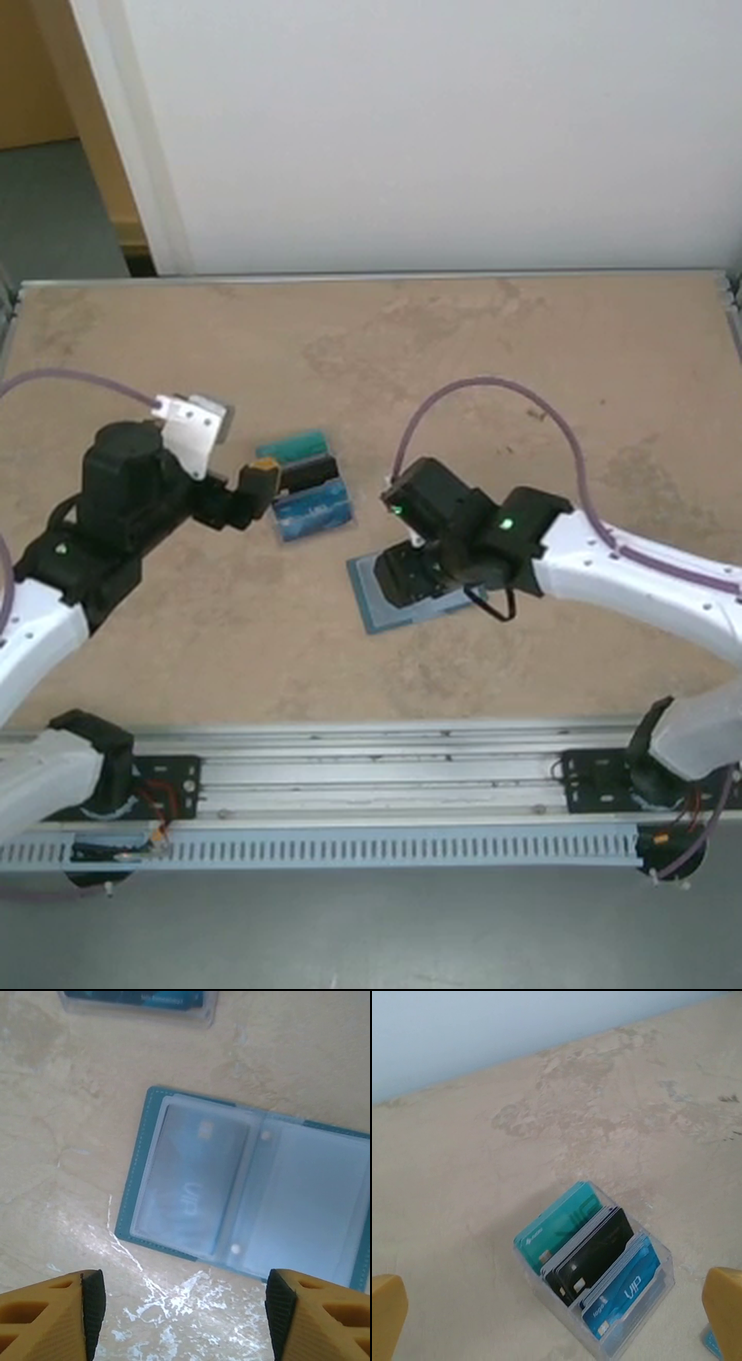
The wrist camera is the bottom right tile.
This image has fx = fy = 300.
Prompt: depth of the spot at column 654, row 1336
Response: 27.1 centimeters

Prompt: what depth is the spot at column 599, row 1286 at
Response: 24.9 centimeters

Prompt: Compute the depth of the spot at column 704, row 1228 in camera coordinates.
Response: 33.4 centimeters

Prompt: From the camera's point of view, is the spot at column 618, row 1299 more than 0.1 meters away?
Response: yes

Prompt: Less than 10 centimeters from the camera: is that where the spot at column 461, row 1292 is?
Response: no

